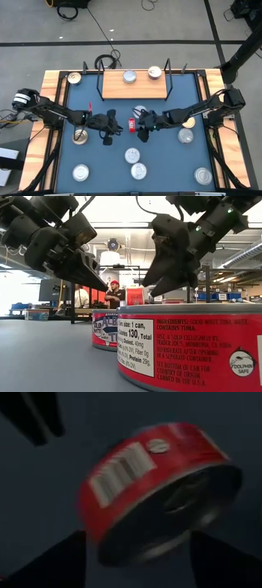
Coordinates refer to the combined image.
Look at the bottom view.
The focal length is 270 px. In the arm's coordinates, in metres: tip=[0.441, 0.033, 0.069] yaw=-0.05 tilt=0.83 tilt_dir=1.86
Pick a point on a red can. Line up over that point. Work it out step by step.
Red can: at (156, 489)
Where the gripper would land: (167, 566)
Offset right in the image ~ 0.010 m, after correcting for the viewing angle (in raw pixels, the point is left of the landing spot)
Offset up in the image ~ 0.017 m
Image right, in the arm's axes = (cos(yaw), sin(yaw)) = (cos(-0.05), sin(-0.05)) = (0.999, -0.050)
Image up, in the arm's axes = (-sin(yaw), cos(yaw)) = (0.050, 0.999)
Move = offset right * image right + offset up * image up = 0.010 * (0.999, -0.050) + 0.017 * (0.050, 0.999) = (0.011, 0.016) m
Target = tip + move = (0.441, 0.033) + (0.011, 0.016) = (0.452, 0.049) m
Distance to move = sqrt(0.011**2 + 0.016**2) = 0.019 m
Already lined up (within 0.02 m)? 0.019 < 0.02, so yes
